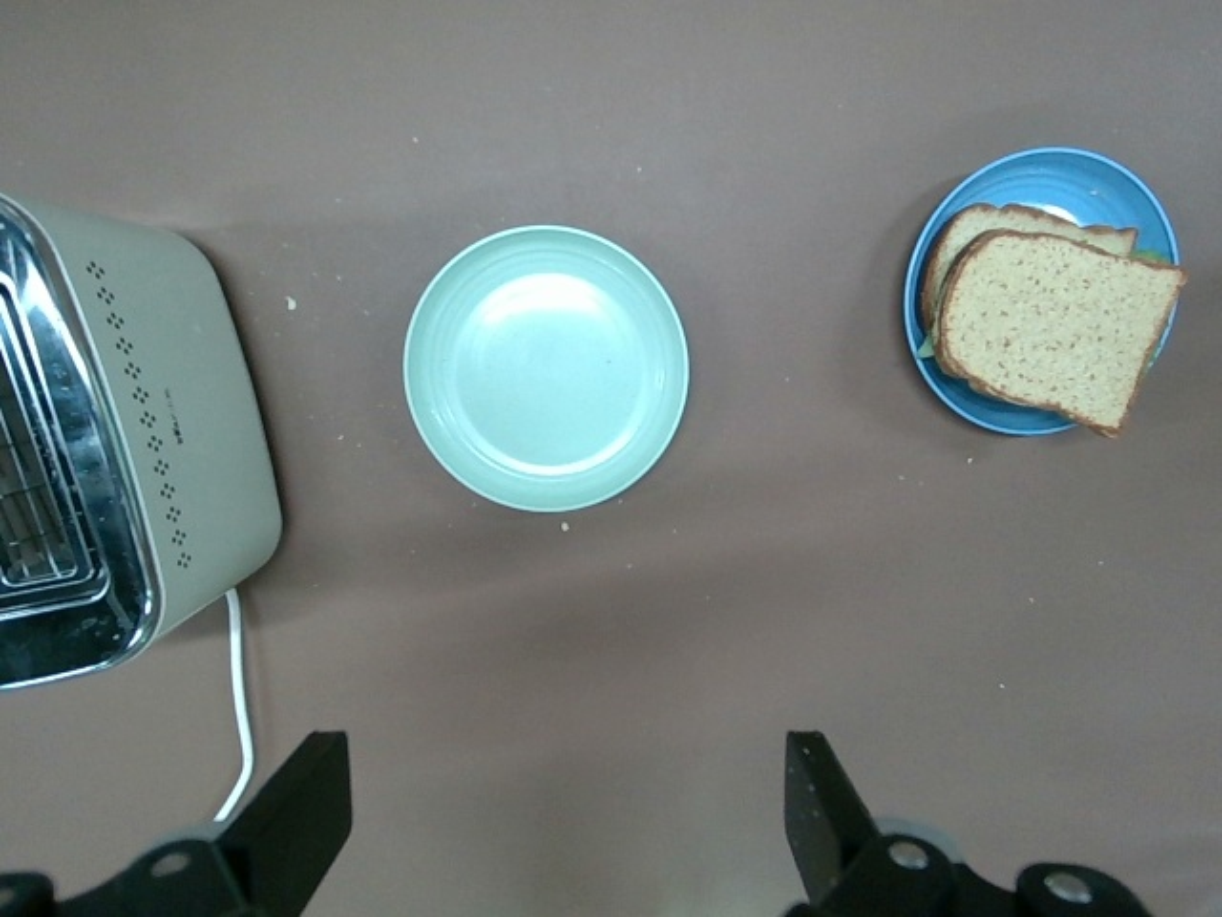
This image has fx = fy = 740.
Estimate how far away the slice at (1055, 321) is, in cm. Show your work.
Physical size ≈ 14.4 cm
Edge pixels: (945, 283), (1153, 355)
Size in pixels = √((1153 - 945)² + (355 - 283)²) = 220 px
Distance = focal length · physical size / size in pixels = 740 · 14.4 / 220 = 48.4 cm
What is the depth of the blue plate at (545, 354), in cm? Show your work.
Physical size ≈ 20.0 cm
Edge pixels: (547, 226), (547, 511)
Size in pixels = 511 - 226 = 285 px
Distance = focal length · physical size / size in pixels = 740 · 20.0 / 285 = 51.9 cm
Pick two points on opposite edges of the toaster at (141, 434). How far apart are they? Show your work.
Physical size ≈ 24.7 cm
Edge pixels: (141, 228), (141, 650)
Size in pixels = 650 - 228 = 422 px
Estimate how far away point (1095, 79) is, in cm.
51.9
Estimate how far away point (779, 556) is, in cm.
57.2
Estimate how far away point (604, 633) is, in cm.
57.8
